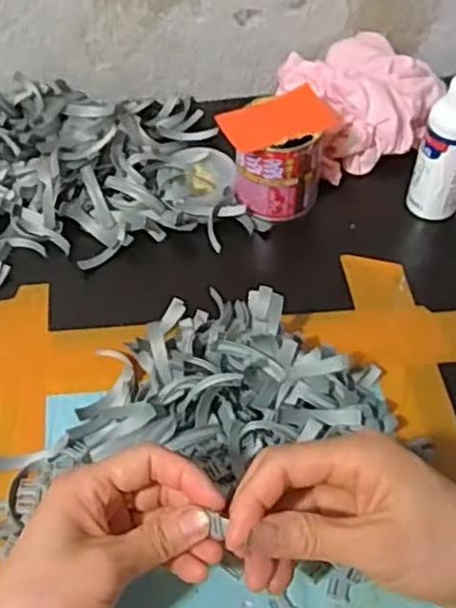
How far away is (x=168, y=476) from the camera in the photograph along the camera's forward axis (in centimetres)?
33.2

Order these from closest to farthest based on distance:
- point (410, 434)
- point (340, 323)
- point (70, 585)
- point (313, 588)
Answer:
point (70, 585), point (313, 588), point (410, 434), point (340, 323)

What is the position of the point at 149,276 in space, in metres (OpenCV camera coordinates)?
(-0.062, -0.021, 0.532)

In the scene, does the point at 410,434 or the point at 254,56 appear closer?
the point at 410,434

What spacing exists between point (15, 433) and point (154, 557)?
160mm

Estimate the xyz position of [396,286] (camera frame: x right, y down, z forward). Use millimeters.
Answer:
(121, -12, 504)

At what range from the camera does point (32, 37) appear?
0.592 m

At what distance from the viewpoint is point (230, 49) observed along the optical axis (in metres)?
0.625

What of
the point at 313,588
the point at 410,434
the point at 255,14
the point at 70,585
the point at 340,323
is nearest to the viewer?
the point at 70,585

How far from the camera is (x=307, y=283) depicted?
1.995 ft

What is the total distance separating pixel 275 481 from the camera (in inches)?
12.09

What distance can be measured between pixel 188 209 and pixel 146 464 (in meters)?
0.265

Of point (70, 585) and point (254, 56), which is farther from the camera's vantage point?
point (254, 56)

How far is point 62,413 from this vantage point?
1.448 feet

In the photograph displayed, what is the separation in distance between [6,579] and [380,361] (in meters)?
0.282

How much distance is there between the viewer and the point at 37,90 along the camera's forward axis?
0.568m

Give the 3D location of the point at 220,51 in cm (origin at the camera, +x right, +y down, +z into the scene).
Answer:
(-0.9, -22.4, 62.6)

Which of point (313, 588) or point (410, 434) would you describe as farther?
point (410, 434)

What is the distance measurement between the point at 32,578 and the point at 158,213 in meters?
0.322

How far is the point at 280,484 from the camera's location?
30.8cm

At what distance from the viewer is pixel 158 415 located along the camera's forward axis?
41.4 cm

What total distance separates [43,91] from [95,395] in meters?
0.278

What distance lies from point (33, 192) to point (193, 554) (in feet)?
1.107
